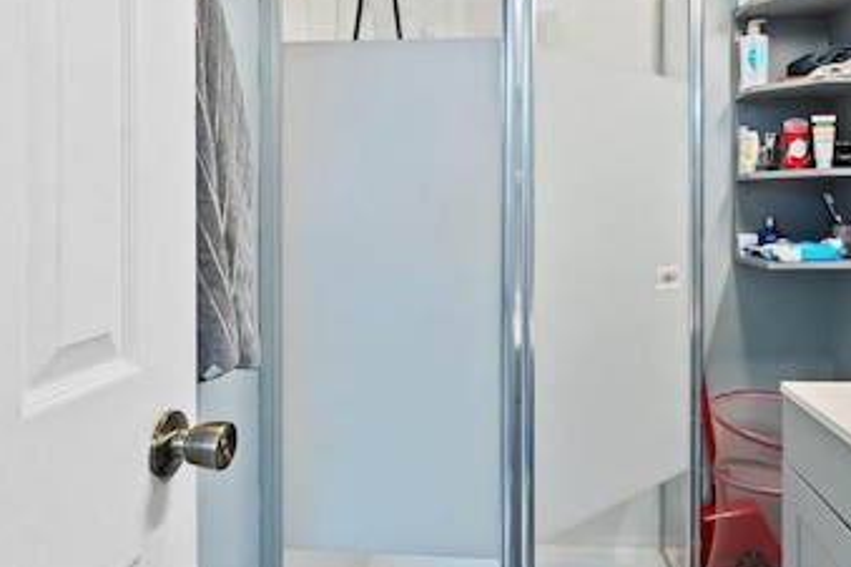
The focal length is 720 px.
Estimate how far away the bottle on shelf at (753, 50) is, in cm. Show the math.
Edge pixels: (753, 20), (754, 87)
Actual span ≈ 20.1 cm
Apparent span = sqrt((754 - 753)^2 + (87 - 20)^2) = 67 px
Depth = focal length * actual span / apparent span = 720 * 20.1 / 67 = 216.0 cm
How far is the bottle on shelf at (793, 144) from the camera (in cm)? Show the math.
Edge pixels: (795, 117), (795, 170)
Actual span ≈ 15.3 cm
Apparent span = 170 - 117 = 53 px
Depth = focal length * actual span / apparent span = 720 * 15.3 / 53 = 207.8 cm
